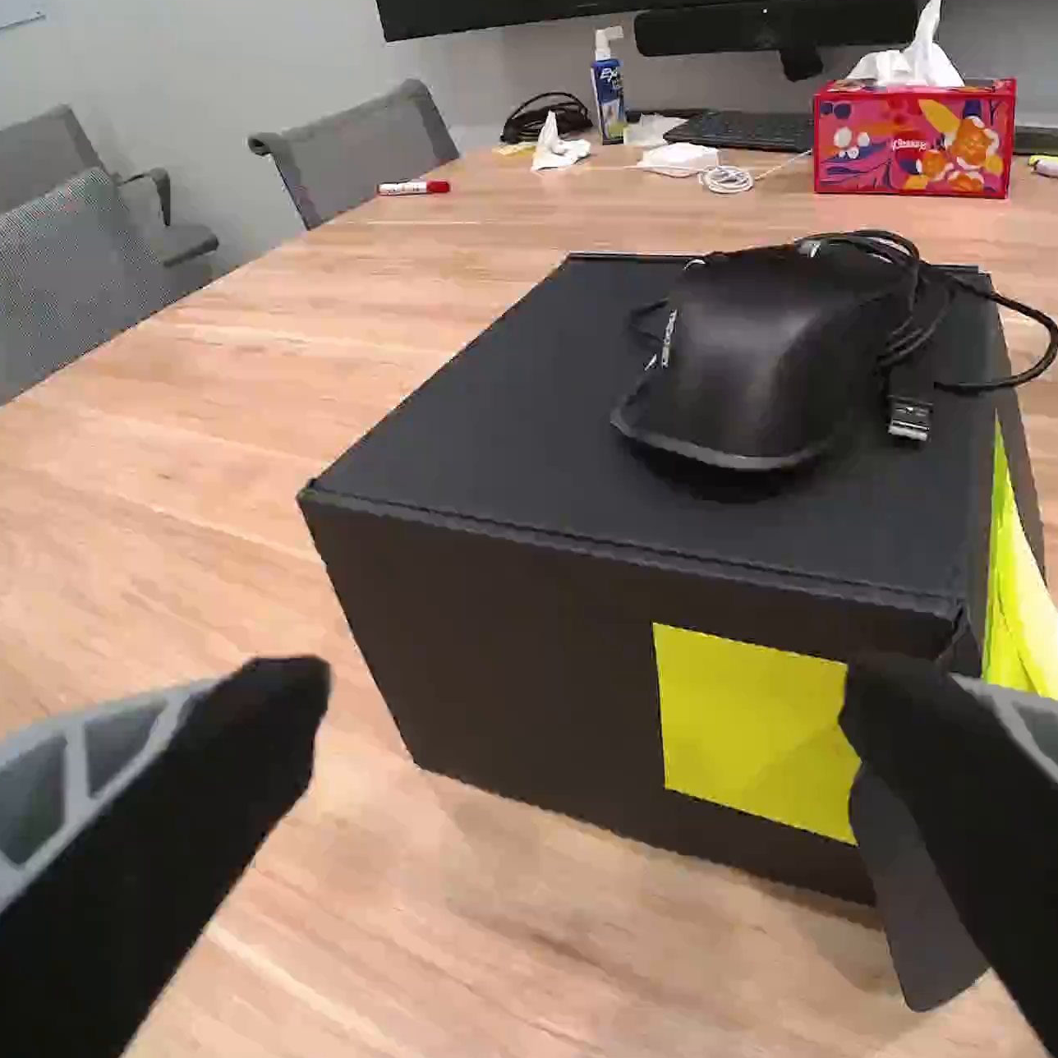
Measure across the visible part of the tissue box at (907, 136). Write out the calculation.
True span ≈ 22.6 cm
Edge pixels: (813, 135), (1014, 139)
Span in pixels = √((1014 - 813)² + (139 - 135)²) = 201 px
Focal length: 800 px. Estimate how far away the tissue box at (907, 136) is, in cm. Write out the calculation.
Depth = focal length · true span / span in pixels = 800 · 22.6 / 201 = 90.0 cm
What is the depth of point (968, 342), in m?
0.293
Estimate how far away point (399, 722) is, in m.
0.318
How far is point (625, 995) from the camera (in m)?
0.259
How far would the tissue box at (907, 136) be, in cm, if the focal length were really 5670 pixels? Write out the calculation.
Depth = focal length · true span / span in pixels = 5670 · 22.6 / 201 = 637.5 cm
